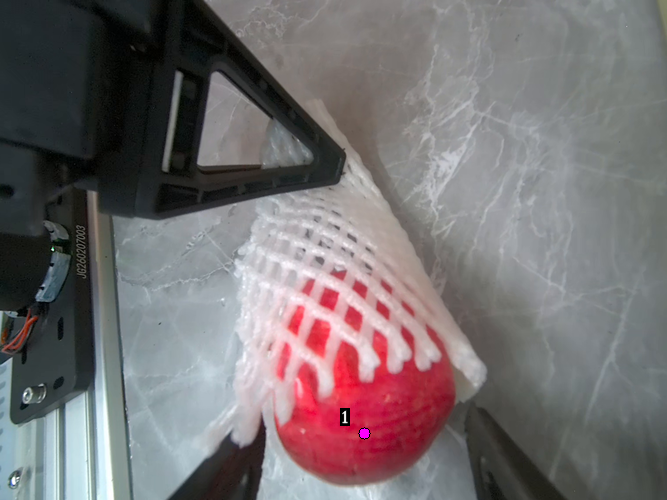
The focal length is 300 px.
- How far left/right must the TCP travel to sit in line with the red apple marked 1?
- Left by 0.001 metres.
